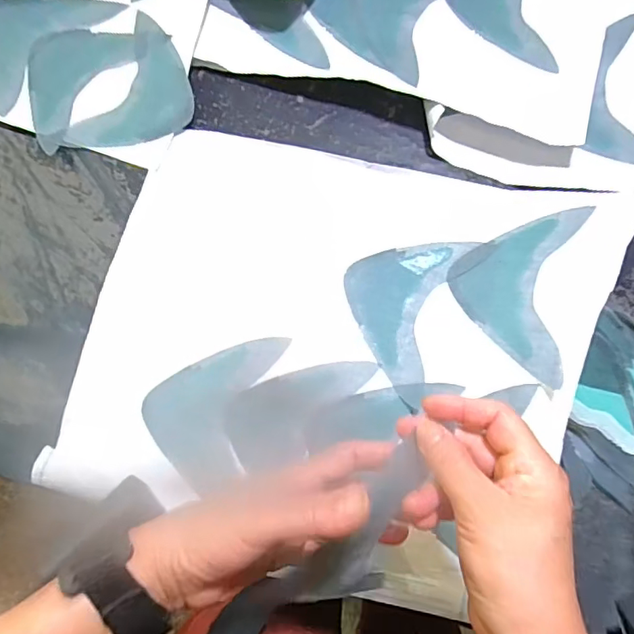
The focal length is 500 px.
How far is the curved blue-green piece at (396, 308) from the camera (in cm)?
51.8
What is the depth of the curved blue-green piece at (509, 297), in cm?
50.0
